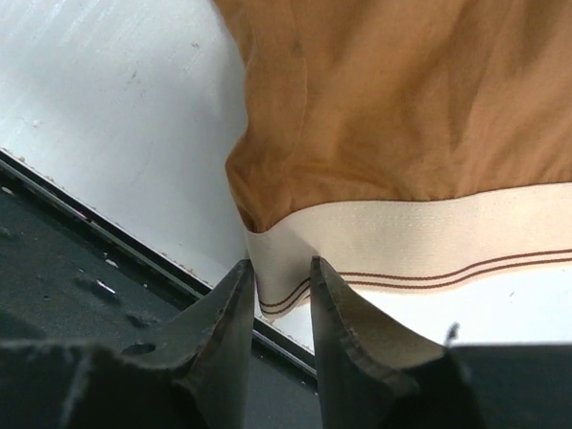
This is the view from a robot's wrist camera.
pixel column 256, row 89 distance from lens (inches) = 5
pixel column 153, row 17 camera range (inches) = 5
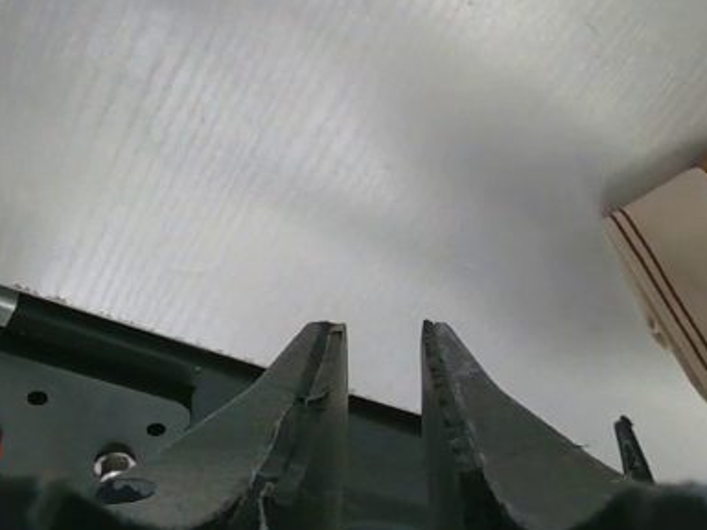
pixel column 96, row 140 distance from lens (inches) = 9
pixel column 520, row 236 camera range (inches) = 11
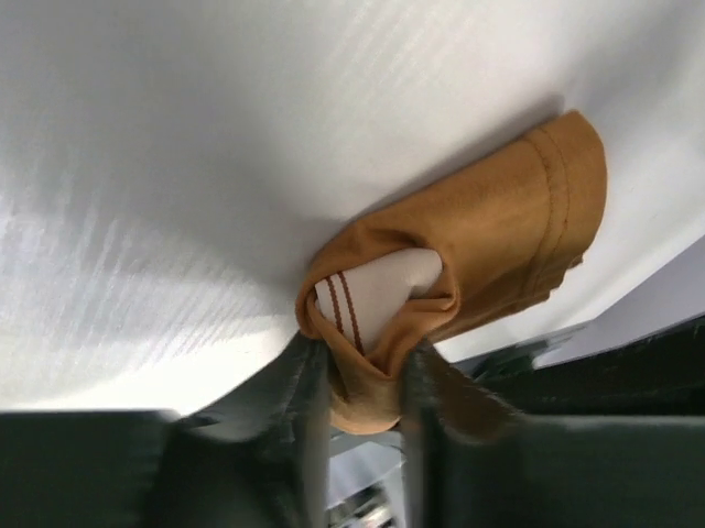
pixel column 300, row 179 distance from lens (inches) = 4
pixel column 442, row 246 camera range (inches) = 5
